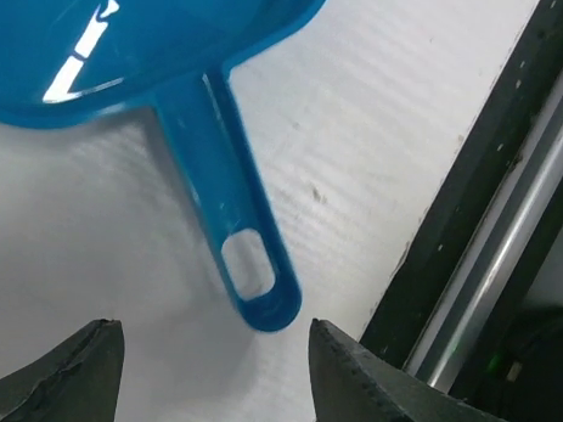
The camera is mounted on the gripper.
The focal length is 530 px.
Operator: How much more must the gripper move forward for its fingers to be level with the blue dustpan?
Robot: ~4.8 cm
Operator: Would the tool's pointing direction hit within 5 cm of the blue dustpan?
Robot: no
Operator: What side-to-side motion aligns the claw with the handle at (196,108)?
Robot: 0.7 cm to the left
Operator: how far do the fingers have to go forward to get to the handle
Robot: ~3.5 cm
